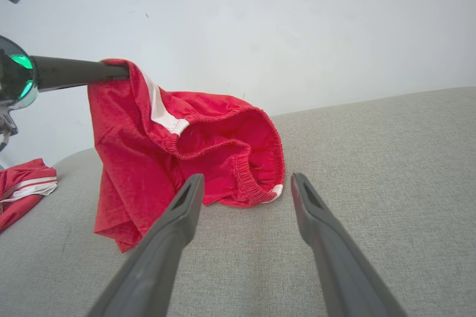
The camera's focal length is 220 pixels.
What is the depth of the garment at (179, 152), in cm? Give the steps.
Real size ≈ 18.4 cm
Opposite edges: (100, 156), (281, 148)
Size in pixels = √((281 - 100)² + (156 - 148)²) = 181 px
Depth = focal length · real size / size in pixels = 220 · 18.4 / 181 = 22.4 cm
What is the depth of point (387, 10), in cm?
46.3
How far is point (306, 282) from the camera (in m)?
0.18
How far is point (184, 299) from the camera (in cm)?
19.3
